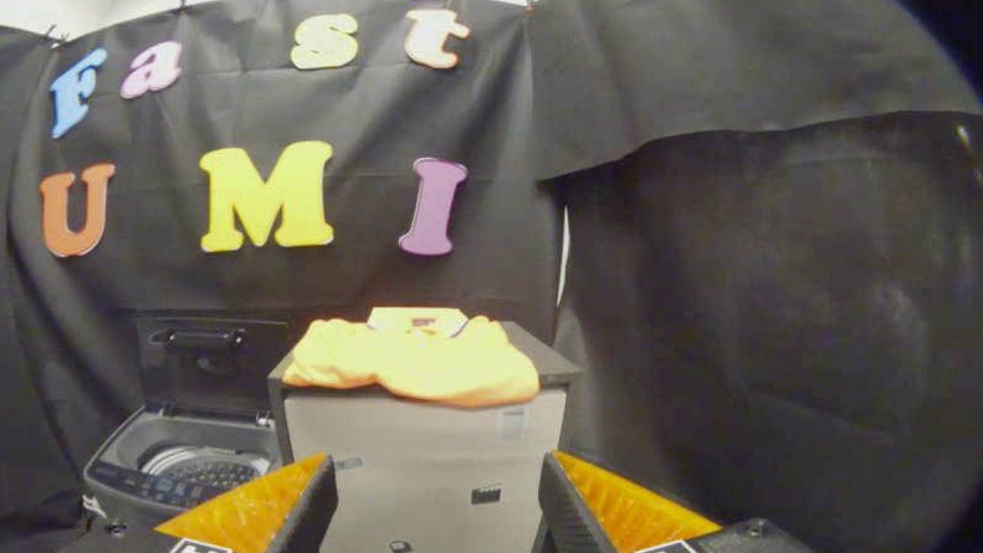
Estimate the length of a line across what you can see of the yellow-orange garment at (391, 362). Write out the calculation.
Physical size ≈ 27.5 cm
Edges: (292, 362), (531, 362)
Size in pixels = 531 − 292 = 239 px
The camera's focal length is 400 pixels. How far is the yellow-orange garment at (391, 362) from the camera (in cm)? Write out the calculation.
Distance = focal length × physical size / size in pixels = 400 × 27.5 / 239 = 46.0 cm
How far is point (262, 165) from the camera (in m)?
0.92
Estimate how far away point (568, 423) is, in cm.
47.3
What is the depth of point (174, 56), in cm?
75.4
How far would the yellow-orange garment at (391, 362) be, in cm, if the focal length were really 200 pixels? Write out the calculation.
Distance = focal length × physical size / size in pixels = 200 × 27.5 / 239 = 23.0 cm
